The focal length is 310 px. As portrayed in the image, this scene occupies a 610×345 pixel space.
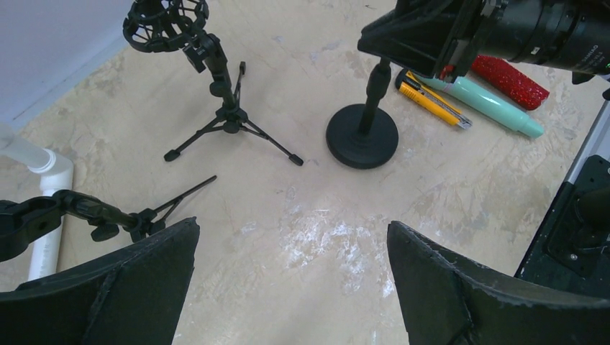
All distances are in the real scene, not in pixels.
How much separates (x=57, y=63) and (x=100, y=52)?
0.062m

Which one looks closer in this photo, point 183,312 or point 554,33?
point 554,33

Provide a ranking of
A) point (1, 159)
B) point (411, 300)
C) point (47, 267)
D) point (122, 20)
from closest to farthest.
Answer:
1. point (411, 300)
2. point (47, 267)
3. point (1, 159)
4. point (122, 20)

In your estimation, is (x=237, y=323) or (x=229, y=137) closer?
(x=237, y=323)

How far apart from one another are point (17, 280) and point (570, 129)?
86.6cm

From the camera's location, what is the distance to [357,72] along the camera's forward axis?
0.528 meters

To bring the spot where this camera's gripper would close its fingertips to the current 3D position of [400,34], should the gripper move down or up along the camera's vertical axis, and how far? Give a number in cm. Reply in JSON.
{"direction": "up", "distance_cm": 15.1}

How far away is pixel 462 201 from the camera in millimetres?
474

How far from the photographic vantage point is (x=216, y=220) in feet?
1.431

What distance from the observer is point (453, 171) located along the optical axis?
0.488m

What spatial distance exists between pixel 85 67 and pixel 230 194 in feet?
1.051

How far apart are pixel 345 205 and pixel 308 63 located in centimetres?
25.1

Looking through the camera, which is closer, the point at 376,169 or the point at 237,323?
the point at 237,323

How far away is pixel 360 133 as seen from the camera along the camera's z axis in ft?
1.519

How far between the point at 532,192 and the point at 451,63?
0.341 meters

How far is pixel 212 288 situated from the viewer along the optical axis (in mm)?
410

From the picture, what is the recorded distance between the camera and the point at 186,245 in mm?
130

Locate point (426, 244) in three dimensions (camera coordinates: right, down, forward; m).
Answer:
(0.041, 0.024, 0.108)

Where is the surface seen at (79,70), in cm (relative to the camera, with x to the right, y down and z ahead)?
(-36.9, -16.9, 49.0)

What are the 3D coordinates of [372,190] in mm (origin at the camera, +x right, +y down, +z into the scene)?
(95, 24, 468)

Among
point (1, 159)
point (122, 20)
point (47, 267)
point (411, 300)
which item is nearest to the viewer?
point (411, 300)

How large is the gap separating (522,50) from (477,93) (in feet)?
0.893

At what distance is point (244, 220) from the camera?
0.439 meters

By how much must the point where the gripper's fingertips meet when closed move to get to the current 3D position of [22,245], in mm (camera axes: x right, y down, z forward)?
(-183, 22, 55)

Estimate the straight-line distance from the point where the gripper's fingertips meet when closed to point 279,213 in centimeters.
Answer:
30.2

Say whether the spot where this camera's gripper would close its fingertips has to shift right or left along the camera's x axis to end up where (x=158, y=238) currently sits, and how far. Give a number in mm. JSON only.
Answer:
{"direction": "left", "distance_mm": 46}

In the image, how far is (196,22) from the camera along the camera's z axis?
31.2cm
